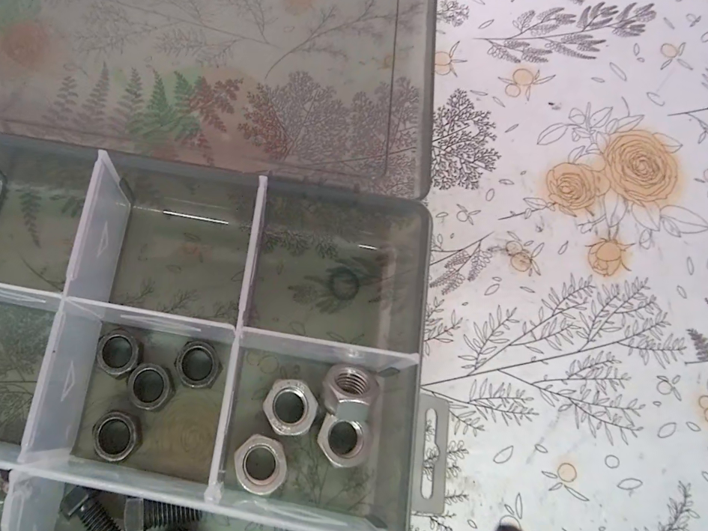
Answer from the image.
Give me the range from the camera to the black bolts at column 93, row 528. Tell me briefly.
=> It's about 19.9 cm away.
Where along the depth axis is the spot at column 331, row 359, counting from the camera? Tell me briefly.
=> Depth: 24.4 cm.
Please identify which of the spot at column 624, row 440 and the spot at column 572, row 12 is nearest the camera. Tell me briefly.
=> The spot at column 624, row 440, I think.
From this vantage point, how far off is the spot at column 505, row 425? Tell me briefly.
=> 26.9 cm or so.
